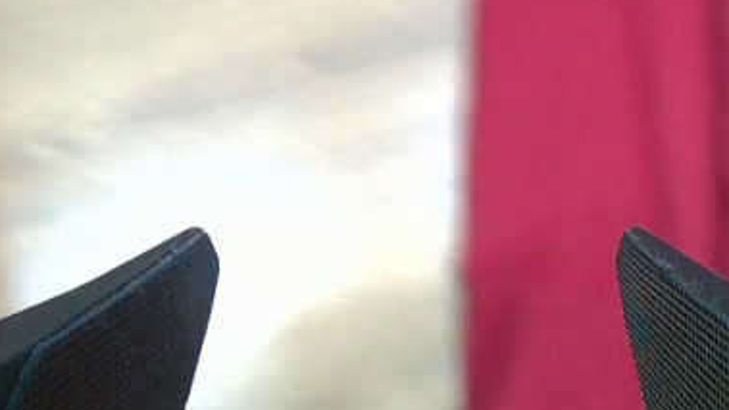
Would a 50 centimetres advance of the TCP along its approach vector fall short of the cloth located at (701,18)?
No.
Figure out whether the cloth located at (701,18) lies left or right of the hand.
right
